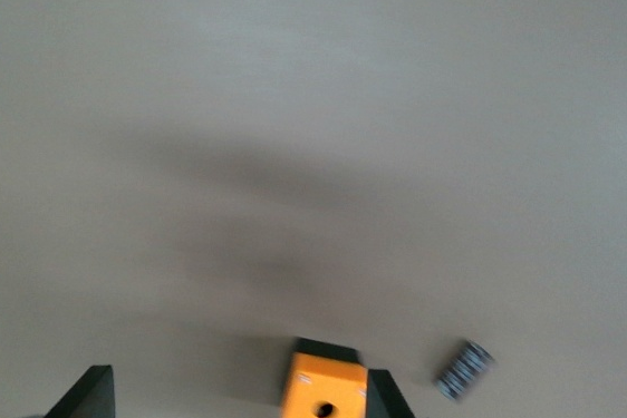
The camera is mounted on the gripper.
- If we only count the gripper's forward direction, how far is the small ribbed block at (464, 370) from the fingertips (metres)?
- 0.277 m.
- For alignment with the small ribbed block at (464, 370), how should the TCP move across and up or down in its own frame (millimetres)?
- 218 mm right, then 131 mm down.
